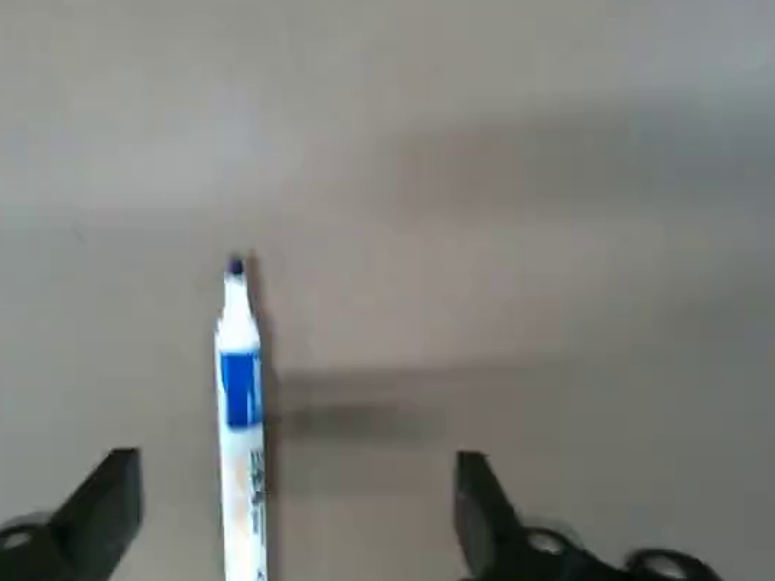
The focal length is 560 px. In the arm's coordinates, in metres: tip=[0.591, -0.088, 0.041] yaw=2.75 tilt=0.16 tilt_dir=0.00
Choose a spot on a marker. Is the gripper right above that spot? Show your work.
Marker: at (239, 401)
Where the gripper would land: (326, 402)
Error right in the image ≈ -0.027 m
Error up in the image ≈ 0.004 m
Image right, in the arm's axes = (cos(yaw), sin(yaw)) = (cos(2.75), sin(2.75)) = (-0.924, 0.382)
Image up, in the arm's axes = (-sin(yaw), cos(yaw)) = (-0.382, -0.924)
Move = error right · image right + error up · image up = -0.027 · (-0.924, 0.382) + 0.004 · (-0.382, -0.924) = (0.023, -0.014) m
Goal = tip + move = (0.591, -0.088) + (0.023, -0.014) = (0.614, -0.102) m
Length of the move = √(0.023² + (-0.014)²) = 0.027 m
Lined up (within 0.02 m)? 0.027 ≥ 0.02, so no
